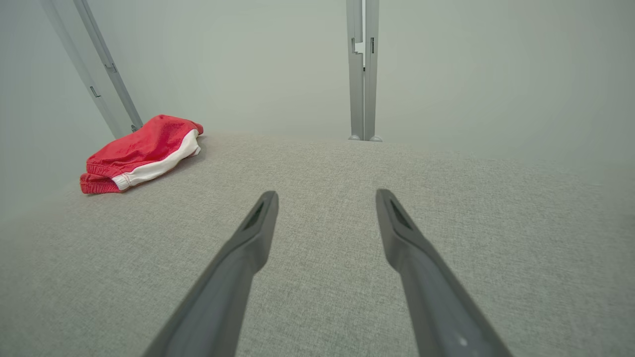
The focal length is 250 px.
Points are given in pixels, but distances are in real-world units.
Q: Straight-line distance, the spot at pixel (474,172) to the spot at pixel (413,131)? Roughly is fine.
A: 397 mm
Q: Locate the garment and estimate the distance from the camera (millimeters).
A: (141,152), 379 mm
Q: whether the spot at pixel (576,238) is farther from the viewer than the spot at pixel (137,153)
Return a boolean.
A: false
